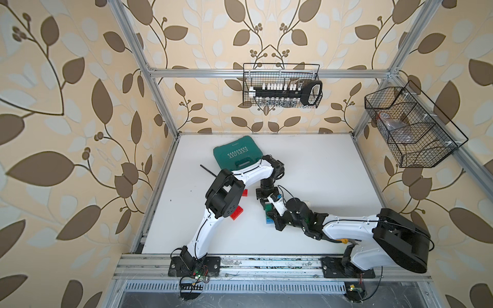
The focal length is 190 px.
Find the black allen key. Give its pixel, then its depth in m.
(214, 174), 1.035 m
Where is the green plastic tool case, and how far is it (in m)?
(239, 153), 1.065 m
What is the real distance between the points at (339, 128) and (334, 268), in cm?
81.8
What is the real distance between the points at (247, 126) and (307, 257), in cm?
79.4
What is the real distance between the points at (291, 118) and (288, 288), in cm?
86.3
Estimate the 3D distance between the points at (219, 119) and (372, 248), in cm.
97.3
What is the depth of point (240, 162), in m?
1.044
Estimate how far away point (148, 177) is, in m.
0.977
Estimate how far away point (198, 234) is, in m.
0.623
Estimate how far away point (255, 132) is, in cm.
126.6
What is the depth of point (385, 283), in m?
0.721
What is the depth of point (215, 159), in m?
1.070
